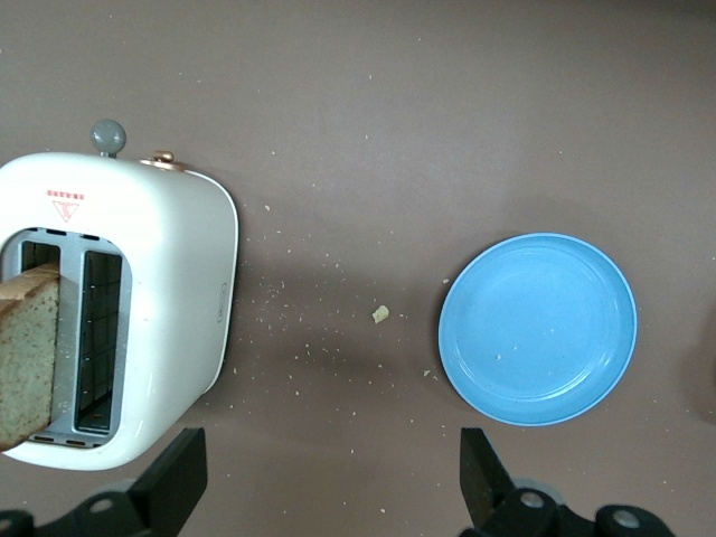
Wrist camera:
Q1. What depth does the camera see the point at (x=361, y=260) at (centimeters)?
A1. 44.6 centimeters.

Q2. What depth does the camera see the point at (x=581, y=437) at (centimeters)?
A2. 47.2 centimeters.

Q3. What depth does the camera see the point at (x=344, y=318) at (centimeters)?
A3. 45.4 centimeters.

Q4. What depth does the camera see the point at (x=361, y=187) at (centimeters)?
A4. 43.6 centimeters.

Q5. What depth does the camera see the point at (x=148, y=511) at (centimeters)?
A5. 11.2 centimeters.

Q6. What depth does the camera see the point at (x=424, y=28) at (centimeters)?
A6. 41.5 centimeters.

